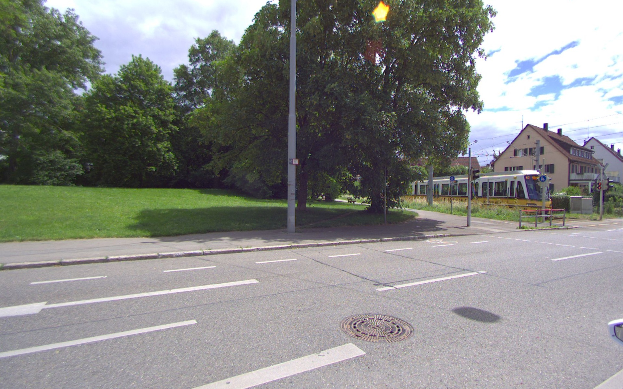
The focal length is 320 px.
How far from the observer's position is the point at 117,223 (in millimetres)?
11720

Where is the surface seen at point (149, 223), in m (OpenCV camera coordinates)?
(-6.43, 1.01, 12.48)

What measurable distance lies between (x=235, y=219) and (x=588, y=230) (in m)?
16.8

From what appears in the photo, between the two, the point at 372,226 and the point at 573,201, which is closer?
the point at 372,226

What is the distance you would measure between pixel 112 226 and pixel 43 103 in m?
33.7

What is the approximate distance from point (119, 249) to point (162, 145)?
3035 cm

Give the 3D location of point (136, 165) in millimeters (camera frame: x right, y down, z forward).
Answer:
(-18770, -3221, 33835)

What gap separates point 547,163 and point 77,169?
6398cm

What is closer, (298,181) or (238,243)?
(238,243)

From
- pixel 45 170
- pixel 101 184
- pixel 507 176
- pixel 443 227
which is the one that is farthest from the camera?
pixel 45 170

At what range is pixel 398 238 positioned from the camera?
11.6 metres

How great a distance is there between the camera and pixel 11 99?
3222 cm

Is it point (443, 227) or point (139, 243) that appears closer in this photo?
point (139, 243)

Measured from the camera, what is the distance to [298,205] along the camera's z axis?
19.2 metres

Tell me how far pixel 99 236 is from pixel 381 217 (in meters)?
12.4

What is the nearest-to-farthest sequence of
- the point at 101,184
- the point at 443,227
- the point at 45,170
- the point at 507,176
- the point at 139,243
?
the point at 139,243 < the point at 443,227 < the point at 507,176 < the point at 101,184 < the point at 45,170

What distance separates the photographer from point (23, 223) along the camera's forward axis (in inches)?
425

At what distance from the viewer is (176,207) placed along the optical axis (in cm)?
1752

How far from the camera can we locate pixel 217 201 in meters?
23.4

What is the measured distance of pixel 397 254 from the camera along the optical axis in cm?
841

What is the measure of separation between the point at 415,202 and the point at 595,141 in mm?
56266

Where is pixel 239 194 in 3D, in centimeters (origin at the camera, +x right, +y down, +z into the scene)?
(-774, -28, 3319)

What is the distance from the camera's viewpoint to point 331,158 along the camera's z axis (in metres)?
13.5
